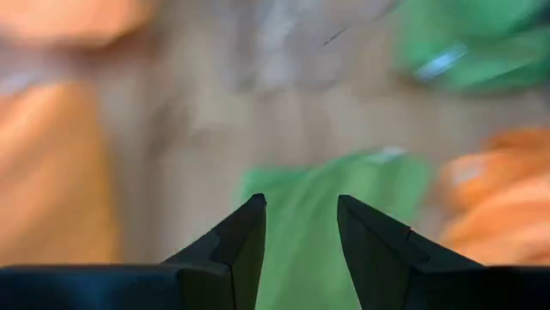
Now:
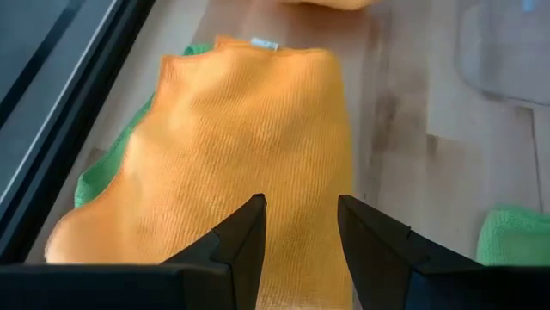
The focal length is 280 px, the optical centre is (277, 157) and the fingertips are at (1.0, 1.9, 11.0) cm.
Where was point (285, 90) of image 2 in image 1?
[19, 128]
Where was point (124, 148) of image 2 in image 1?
out of view
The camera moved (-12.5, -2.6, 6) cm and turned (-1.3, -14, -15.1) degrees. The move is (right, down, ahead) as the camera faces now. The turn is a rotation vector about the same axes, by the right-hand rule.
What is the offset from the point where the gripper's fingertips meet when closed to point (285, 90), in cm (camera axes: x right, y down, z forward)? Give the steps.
In image 1: (19, 128)
Lens distortion: small
With the camera's turn undone = (19, 128) rotated by (1.3, 14, 15.1) degrees = (136, 79)
Disparity in x = 136 − 285 = -149 px
Pixels from centre = 136 − 277 = -141 px
Depth = (focal length × move right − pixels from centre × move ahead) ÷ disparity = (280 × (-12.5) − (-141) × 6) ÷ (-149) = (-3500 − (-846)) ÷ (-149) = -2654 ÷ (-149) = 17.8 cm
Right of the camera = (x − centre x) × depth ÷ focal length = (285 − 277) × 17.8 ÷ 280 = 0.5 cm
Down from the camera = (y − centre y) × depth ÷ focal length = (90 − 157) × 17.8 ÷ 280 = -4.3 cm
From the fingertips = (right, down, depth) − fingertips = (0.5, -4.3, 17.8) − (1.0, 1.9, 11.0) = (-0.5, -6.2, 6.8) cm
Between the fingers? no
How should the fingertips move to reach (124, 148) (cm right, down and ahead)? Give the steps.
In image 1: out of view, so can't triangulate
Depth by eye ≈ 21.6 cm
Right of the camera = (x − centre x) × depth ÷ focal length = (124 − 277) × 21.6 ÷ 280 = -11.8 cm
Down from the camera = (y − centre y) × depth ÷ focal length = (148 − 157) × 21.6 ÷ 280 = -0.7 cm
From the fingertips = (right, down, depth) − fingertips = (-11.8, -0.7, 21.6) − (1.0, 1.9, 11.0) = (-12.8, -2.6, 10.6) cm
Between the fingers? no
